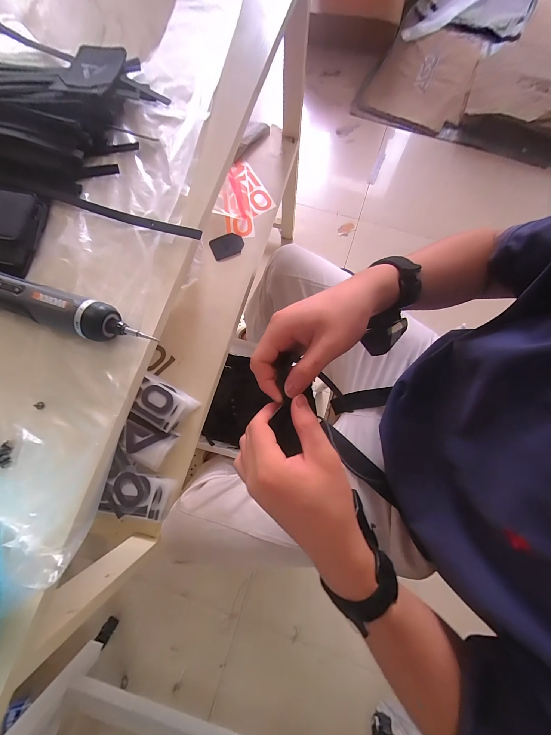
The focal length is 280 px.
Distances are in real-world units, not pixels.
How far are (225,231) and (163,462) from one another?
58.7 centimetres

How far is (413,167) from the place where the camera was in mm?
1319

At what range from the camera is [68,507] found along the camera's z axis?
239 mm

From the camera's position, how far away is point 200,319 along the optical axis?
2.189 ft

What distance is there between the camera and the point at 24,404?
264 mm

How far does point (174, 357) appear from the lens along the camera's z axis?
0.647 m

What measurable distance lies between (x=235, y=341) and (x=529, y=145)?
60.57 inches

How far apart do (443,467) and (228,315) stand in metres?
0.539

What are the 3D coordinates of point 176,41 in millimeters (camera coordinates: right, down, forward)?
(-134, -439, 372)

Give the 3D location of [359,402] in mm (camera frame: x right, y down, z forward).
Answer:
(147, 61, 483)

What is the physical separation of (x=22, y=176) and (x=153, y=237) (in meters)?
0.168

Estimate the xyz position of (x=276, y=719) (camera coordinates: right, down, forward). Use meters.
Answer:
(0.002, 0.987, 0.774)

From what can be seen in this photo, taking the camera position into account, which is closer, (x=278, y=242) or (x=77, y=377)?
(x=77, y=377)

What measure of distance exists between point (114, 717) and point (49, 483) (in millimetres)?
823

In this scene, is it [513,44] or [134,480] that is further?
[513,44]

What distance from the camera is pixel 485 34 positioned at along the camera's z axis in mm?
1351

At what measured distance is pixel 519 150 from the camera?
47.77 inches

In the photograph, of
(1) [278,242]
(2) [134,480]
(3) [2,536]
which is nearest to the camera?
(3) [2,536]

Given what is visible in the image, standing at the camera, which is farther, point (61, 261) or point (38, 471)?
point (61, 261)

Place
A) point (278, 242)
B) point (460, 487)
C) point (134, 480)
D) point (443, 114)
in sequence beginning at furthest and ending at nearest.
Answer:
point (443, 114) → point (278, 242) → point (134, 480) → point (460, 487)

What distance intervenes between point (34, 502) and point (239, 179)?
0.813 m

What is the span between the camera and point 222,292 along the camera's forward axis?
692 millimetres

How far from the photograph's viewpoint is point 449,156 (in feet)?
4.211
